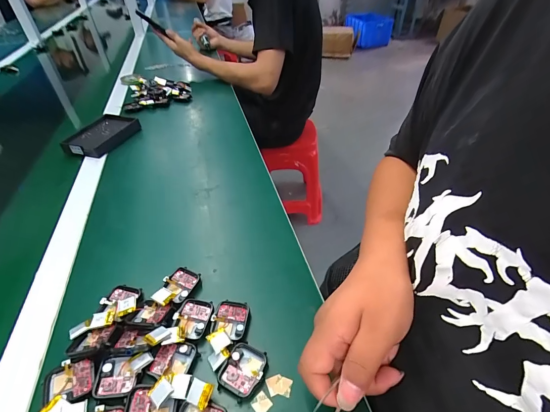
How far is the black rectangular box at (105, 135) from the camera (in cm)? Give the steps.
Opposite edges: (73, 154), (132, 117)
Physical span ~ 14.9 cm
Span in the image = sqrt((132 - 73)**2 + (154 - 117)**2) = 70 px
Focal length ~ 290 px
Depth = focal length * physical span / span in the image = 290 * 14.9 / 70 = 61.7 cm
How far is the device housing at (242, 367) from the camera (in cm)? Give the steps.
Opposite edges: (256, 349), (230, 392)
Physical span ~ 4.9 cm
Span in the image = sqrt((256 - 230)**2 + (392 - 349)**2) = 50 px
Depth = focal length * physical span / span in the image = 290 * 4.9 / 50 = 28.4 cm
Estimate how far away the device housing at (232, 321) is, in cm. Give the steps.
Opposite edges: (243, 302), (233, 341)
Physical span ~ 4.4 cm
Span in the image = sqrt((243 - 233)**2 + (341 - 302)**2) = 40 px
Depth = focal length * physical span / span in the image = 290 * 4.4 / 40 = 31.9 cm
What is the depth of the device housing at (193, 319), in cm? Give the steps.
Opposite edges: (193, 299), (193, 340)
Physical span ~ 4.5 cm
Span in the image = 340 - 299 = 41 px
Depth = focal length * physical span / span in the image = 290 * 4.5 / 41 = 31.8 cm
